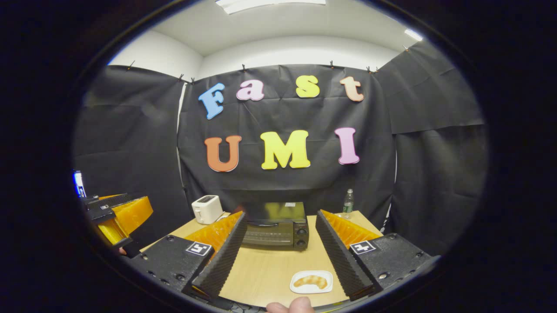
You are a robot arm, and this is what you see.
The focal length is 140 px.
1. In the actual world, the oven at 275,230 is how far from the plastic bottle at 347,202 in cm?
around 51.1 centimetres
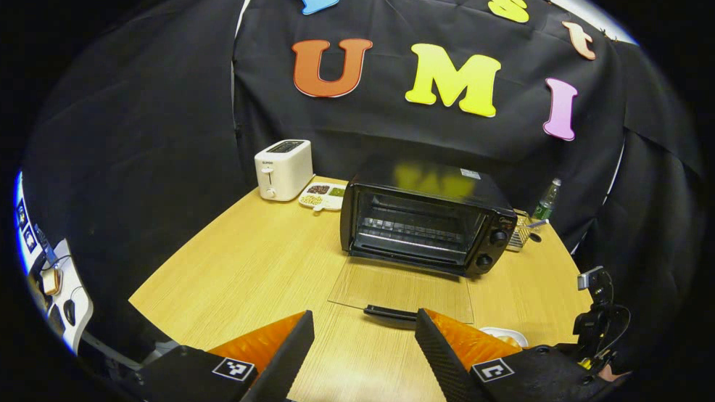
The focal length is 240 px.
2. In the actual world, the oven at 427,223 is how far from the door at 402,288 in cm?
around 19.5 centimetres
